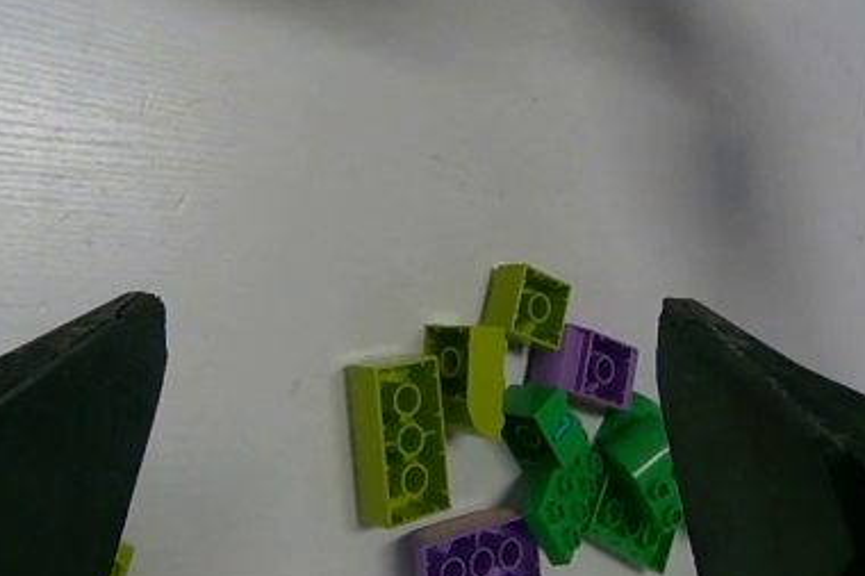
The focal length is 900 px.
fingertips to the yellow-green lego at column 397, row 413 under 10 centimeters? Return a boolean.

false

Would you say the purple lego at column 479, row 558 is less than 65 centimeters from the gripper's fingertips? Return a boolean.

true

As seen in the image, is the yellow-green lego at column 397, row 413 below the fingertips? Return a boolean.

true

